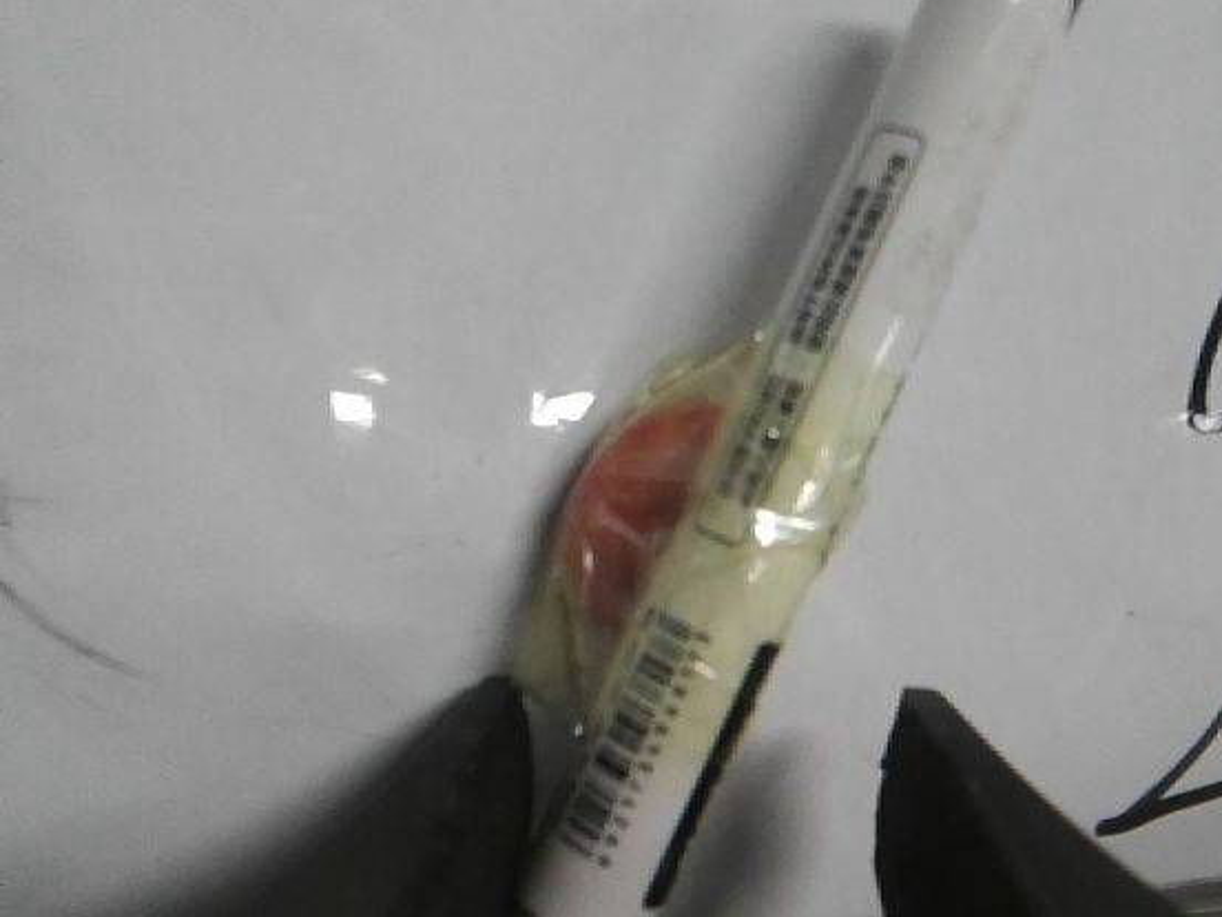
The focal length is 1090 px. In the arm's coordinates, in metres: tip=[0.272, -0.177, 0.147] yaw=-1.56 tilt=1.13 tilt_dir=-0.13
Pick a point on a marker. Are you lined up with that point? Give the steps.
Marker: pixel (775, 452)
Where the gripper would land if lowered straight down: (705, 762)
Gap right in the picture ~ -0.006 m (measured in the arm's xy plane; from this camera angle, the point appears right of the landing spot)
Gap up in the picture ~ 0.013 m
Picture right, in the arm's axes = (cos(yaw), sin(yaw)) = (cos(-1.56), sin(-1.56)) = (0.011, -1.000)
Picture up, in the arm's axes = (-sin(yaw), cos(yaw)) = (1.000, 0.011)
Move = gap right * picture right + gap up * picture up = -0.006 * (0.011, -1.000) + 0.013 * (1.000, 0.011) = (0.013, 0.006) m
Goal = tip + move = (0.272, -0.177) + (0.013, 0.006) = (0.285, -0.171) m
Distance to move = sqrt(0.013**2 + 0.006**2) = 0.014 m
Lined up (within 0.02 m)? 0.014 < 0.02, so yes
